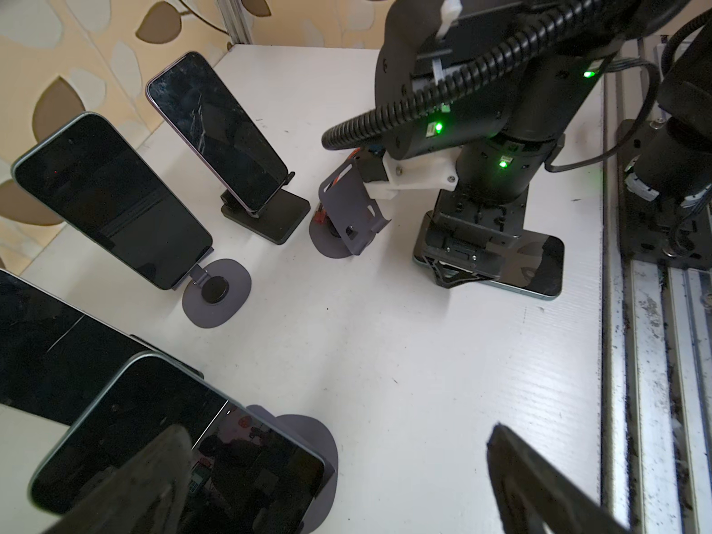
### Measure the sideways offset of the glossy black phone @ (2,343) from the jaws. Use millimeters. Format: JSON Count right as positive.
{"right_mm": -229}

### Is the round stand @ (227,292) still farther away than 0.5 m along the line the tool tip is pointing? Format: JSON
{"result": false}

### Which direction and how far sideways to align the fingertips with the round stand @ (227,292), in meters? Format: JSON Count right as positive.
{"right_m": -0.130}

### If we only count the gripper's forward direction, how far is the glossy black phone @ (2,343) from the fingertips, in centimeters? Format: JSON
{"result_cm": 10.5}

